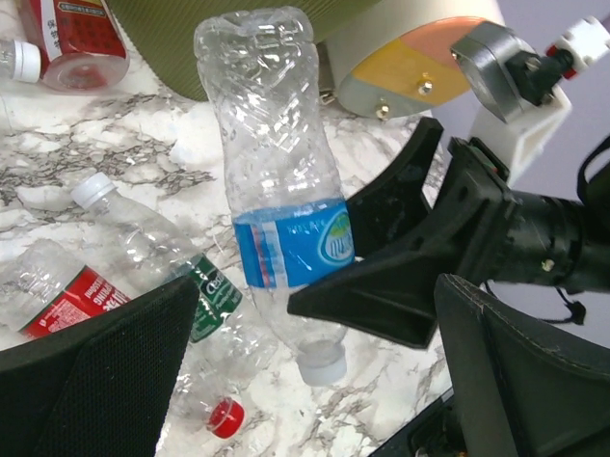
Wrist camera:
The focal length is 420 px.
How much left-right adjustment before the fingers are lined up with the red-labelled bottle at (68,23) (inches)?
=> Left by 8.1 inches
How far ahead of the fingertips is the red-labelled bottle at (68,23), measured along the gripper's pointing direction (inches)?
=> 10.4 inches
